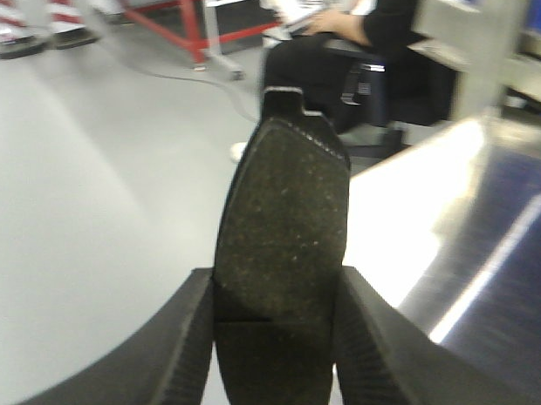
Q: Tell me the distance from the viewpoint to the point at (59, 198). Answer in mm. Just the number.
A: 1857
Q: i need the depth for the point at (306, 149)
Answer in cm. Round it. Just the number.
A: 11
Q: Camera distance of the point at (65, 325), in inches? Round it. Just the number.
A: 53
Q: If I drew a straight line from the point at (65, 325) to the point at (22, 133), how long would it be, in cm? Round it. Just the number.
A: 140
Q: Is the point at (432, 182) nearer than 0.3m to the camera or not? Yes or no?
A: No
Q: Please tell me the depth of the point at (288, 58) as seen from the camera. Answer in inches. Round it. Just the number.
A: 62
